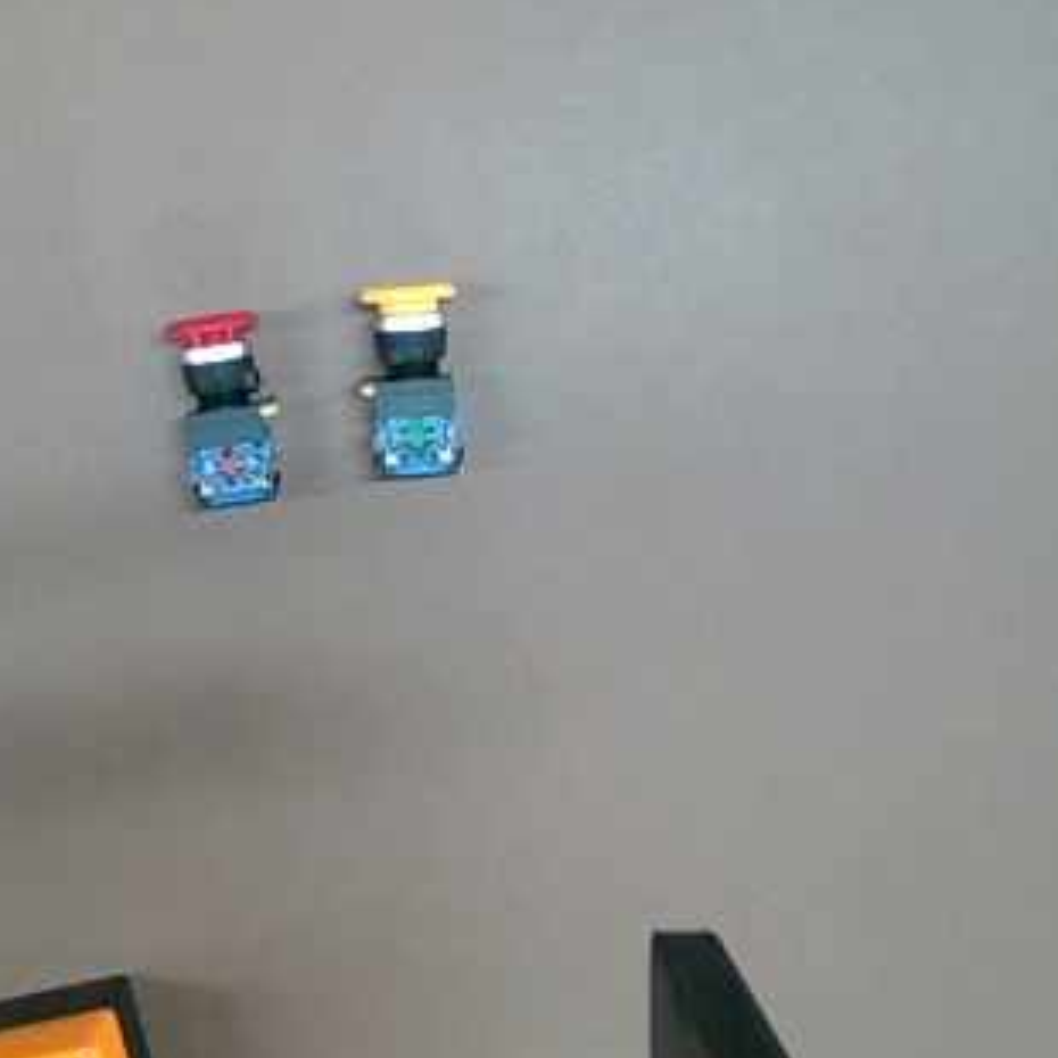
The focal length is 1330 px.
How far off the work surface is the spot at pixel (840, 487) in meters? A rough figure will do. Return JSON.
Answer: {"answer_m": 0.00}
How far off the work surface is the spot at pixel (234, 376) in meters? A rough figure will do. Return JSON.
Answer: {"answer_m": 0.02}
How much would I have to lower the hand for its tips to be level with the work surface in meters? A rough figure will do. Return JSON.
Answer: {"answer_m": 0.40}
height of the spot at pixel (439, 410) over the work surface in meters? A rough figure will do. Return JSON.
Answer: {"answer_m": 0.03}
